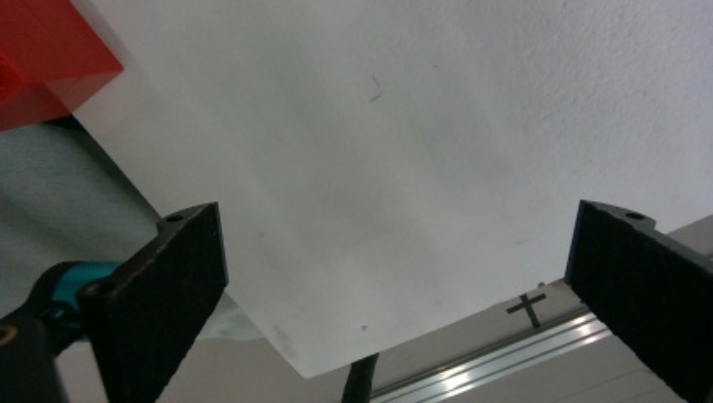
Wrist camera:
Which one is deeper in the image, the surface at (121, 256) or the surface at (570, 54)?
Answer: the surface at (121, 256)
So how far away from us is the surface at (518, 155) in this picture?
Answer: 5.3 in
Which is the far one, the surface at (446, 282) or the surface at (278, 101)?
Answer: the surface at (446, 282)
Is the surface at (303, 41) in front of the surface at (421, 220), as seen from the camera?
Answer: yes
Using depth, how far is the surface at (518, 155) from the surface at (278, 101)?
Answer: 3.5 in
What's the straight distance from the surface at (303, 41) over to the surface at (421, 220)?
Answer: 3.1 in
